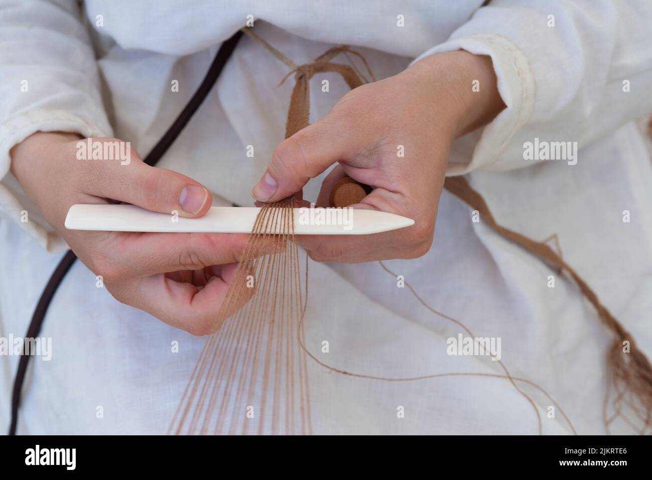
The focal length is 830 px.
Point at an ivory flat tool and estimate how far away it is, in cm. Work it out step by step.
Position in the image: (232, 219)
Edge pixels: (67, 219), (412, 222)
Size in pixels = sqrt((412 - 67)^2 + (222 - 219)^2) = 345 px
Real size ≈ 18.3 cm
Depth = focal length * real size / size in pixels = 830 * 18.3 / 345 = 44.0 cm
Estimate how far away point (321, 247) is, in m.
0.468
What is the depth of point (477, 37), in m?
0.508
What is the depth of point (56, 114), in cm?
51.2
